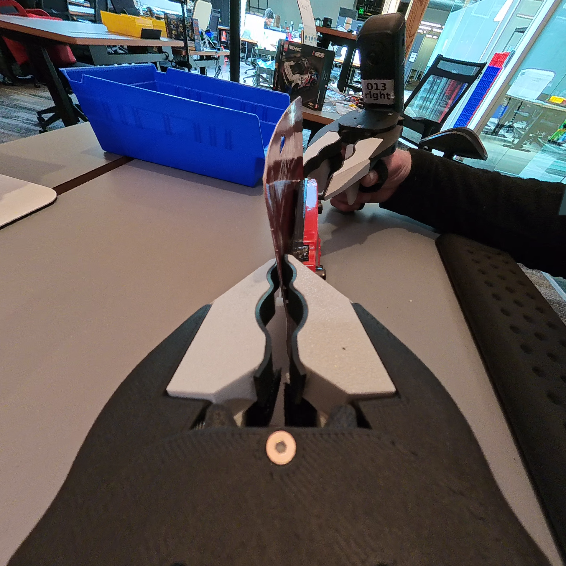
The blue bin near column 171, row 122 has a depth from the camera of 0.34 m.
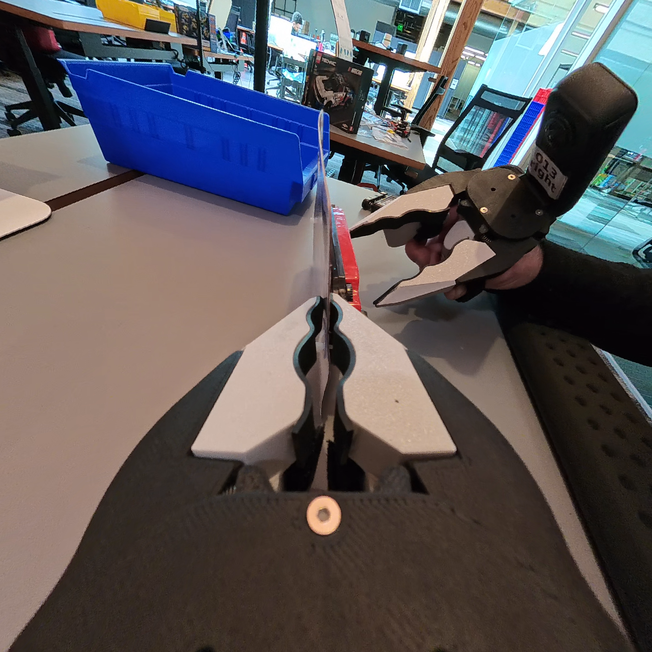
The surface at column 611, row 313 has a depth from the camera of 0.29 m.
